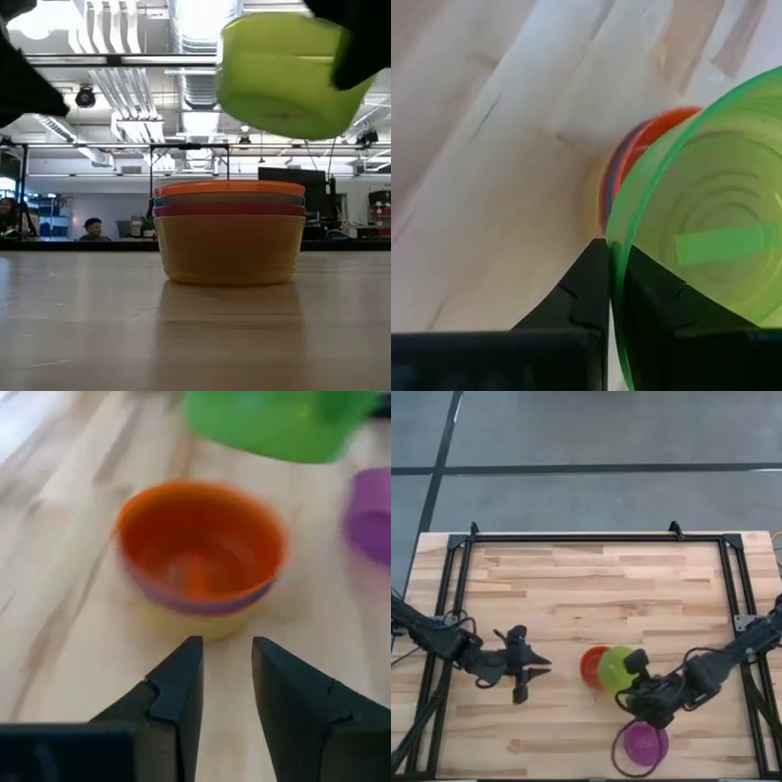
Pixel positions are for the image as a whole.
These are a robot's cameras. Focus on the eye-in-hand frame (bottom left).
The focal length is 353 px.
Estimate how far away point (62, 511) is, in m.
0.412
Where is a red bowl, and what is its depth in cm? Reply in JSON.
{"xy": [199, 553], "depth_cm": 31.6}
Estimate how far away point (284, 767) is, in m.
0.080
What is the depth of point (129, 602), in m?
0.341
